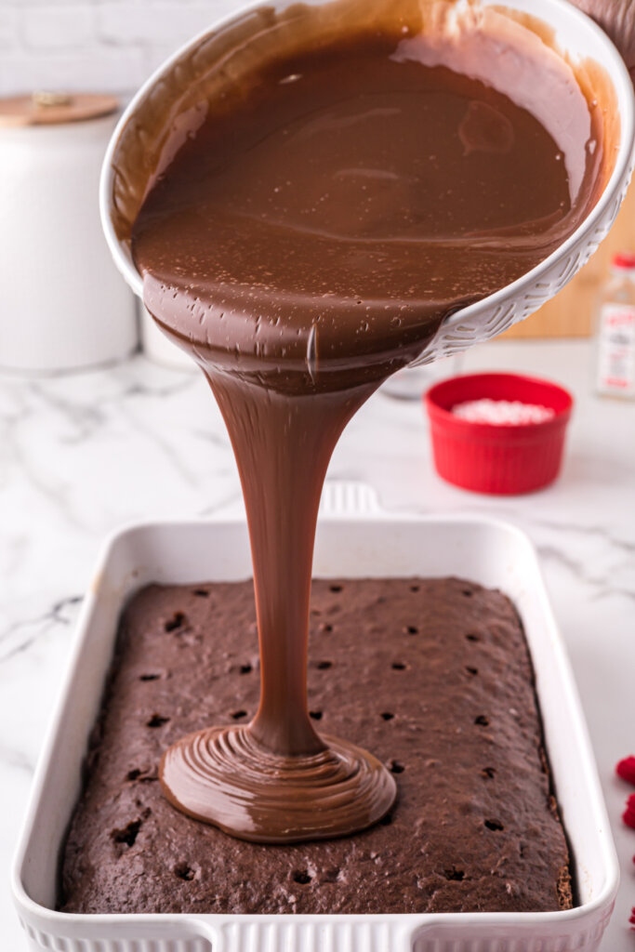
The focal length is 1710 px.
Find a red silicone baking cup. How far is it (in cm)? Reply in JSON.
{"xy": [493, 442], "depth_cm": 105.1}
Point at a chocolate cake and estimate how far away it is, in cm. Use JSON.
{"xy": [359, 692], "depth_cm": 84.0}
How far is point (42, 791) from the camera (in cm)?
73.3
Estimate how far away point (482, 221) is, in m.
0.73
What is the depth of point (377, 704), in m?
0.83
